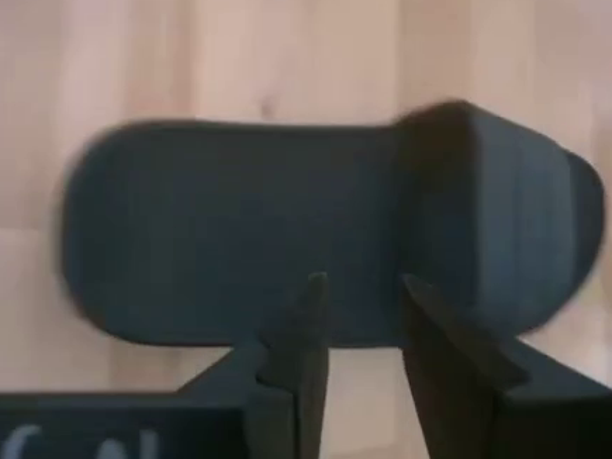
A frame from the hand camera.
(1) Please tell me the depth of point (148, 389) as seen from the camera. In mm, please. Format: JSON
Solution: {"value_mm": 171}
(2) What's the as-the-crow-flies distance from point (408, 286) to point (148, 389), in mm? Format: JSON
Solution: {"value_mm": 117}
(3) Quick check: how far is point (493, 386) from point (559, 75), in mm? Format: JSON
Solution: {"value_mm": 261}
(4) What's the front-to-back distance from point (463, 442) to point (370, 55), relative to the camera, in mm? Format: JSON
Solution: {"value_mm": 144}
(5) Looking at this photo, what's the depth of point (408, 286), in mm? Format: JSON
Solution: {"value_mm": 98}
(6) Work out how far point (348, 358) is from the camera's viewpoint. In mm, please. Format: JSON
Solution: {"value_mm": 198}
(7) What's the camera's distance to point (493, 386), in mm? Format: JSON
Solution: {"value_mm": 60}
